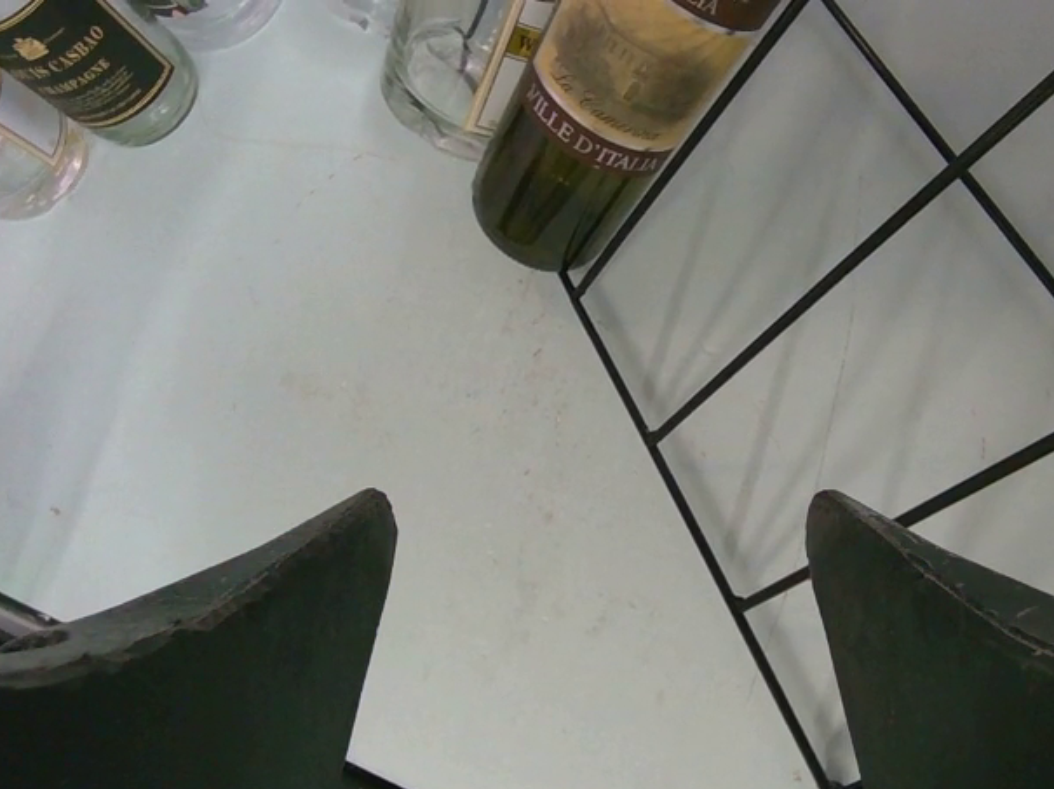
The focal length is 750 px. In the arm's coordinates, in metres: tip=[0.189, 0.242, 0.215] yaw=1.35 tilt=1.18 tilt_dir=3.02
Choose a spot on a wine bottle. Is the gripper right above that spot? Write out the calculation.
Wine bottle: pixel (638, 56)
Spot straight below the gripper: (709, 581)
Error right in the picture ≈ -0.003 m
Error up in the picture ≈ 0.179 m
Picture right, in the arm's axes = (cos(yaw), sin(yaw)) = (cos(1.35), sin(1.35)) = (0.219, 0.976)
Picture up, in the arm's axes = (-sin(yaw), cos(yaw)) = (-0.976, 0.219)
Move = error right · picture right + error up · picture up = -0.003 · (0.219, 0.976) + 0.179 · (-0.976, 0.219) = (-0.175, 0.036) m
Goal = tip + move = (0.189, 0.242) + (-0.175, 0.036) = (0.014, 0.278) m
Distance to move = √((-0.175)² + 0.036²) = 0.179 m
Lined up (within 0.02 m)? 0.179 ≥ 0.02, so no
